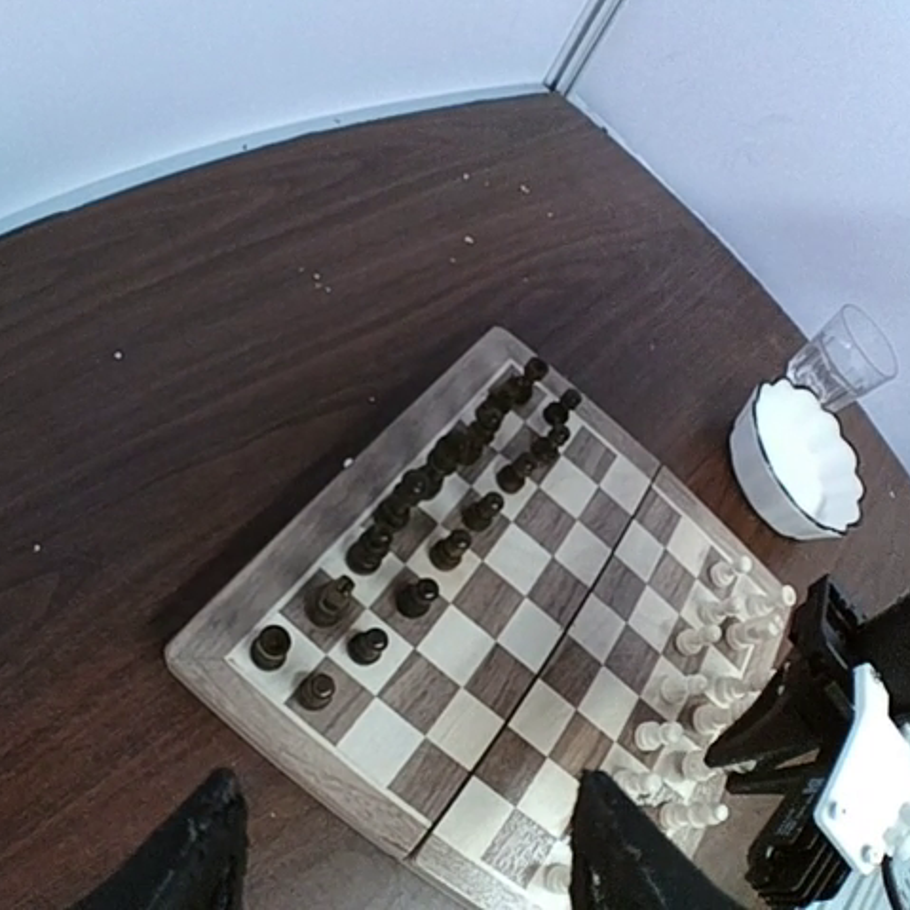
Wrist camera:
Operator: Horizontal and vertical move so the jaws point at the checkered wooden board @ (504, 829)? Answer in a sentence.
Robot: Centering the claw on the checkered wooden board @ (504, 829) means moving it 0.045 m to the right and 0.178 m down.
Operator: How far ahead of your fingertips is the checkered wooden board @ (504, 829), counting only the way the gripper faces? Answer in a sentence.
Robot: The checkered wooden board @ (504, 829) lies ahead of the gripper tips, along the gripper axis, by 0.113 m.
